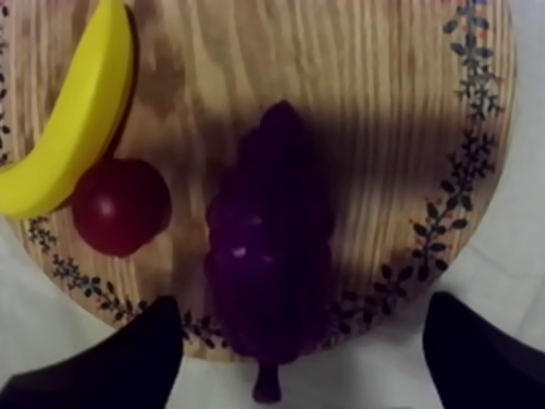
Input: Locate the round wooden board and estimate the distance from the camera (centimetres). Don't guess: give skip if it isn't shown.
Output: (386,97), 19.5 centimetres
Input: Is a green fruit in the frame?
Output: nope
